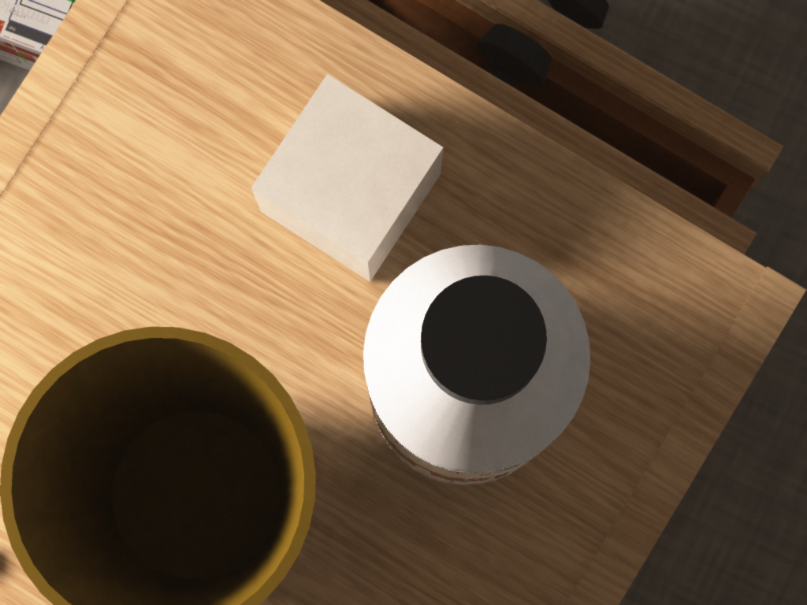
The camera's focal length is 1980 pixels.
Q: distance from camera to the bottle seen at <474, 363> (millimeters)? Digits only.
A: 470
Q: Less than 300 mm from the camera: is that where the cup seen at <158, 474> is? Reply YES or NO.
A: NO
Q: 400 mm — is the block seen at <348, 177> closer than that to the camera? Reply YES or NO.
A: NO
